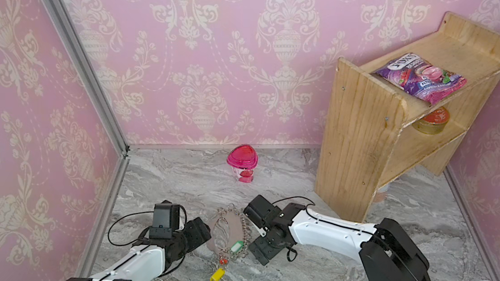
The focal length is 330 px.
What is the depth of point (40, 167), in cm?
83.3
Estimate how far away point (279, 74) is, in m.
1.044
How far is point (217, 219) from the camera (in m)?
1.033
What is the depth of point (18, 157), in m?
0.762
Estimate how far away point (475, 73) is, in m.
0.800
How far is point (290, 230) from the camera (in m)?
0.690
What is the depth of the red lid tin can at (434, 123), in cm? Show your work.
Edges: (418, 132), (449, 114)
Physical size ≈ 10.1 cm
Size in the image = √((449 - 418)² + (132 - 114)²) = 36 px
Distance = focal length × physical size / size in the image = 330 × 10.1 / 36 = 92.6 cm
